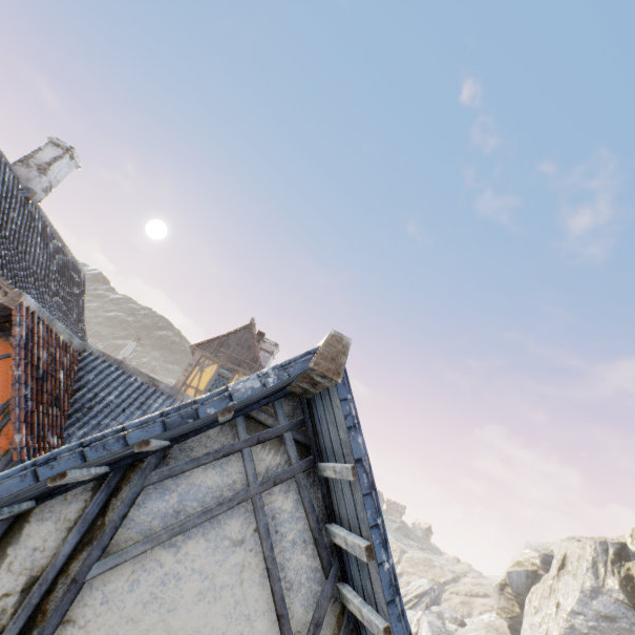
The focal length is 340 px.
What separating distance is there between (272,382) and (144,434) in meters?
0.75

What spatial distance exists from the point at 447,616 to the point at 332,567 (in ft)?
175

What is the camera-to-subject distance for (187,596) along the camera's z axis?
2.29 meters

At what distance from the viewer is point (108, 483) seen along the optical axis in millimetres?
2369

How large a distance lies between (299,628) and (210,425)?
1.56 m

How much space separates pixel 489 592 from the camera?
195ft

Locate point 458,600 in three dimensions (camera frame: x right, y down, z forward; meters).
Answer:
(22.20, 44.84, 52.81)

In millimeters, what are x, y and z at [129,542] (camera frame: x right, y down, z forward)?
(-1284, 1542, 2315)

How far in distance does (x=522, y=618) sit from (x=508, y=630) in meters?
2.66

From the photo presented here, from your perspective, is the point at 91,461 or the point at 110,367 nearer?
the point at 91,461

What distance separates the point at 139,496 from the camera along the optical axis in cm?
242

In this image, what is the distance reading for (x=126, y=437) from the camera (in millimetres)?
1799

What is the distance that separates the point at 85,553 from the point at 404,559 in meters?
82.5

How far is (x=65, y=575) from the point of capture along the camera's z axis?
217cm

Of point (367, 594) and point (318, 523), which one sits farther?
point (318, 523)

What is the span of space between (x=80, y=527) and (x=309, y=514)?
1565 mm

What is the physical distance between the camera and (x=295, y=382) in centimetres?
265

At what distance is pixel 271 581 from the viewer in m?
2.42

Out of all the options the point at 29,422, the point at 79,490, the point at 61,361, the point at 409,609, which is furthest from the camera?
the point at 409,609

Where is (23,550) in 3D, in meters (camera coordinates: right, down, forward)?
(-1.86, 1.48, 2.16)

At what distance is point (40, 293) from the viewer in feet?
37.0

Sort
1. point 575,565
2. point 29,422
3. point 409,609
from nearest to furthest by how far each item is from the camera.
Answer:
1. point 29,422
2. point 575,565
3. point 409,609

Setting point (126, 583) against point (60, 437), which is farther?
point (60, 437)
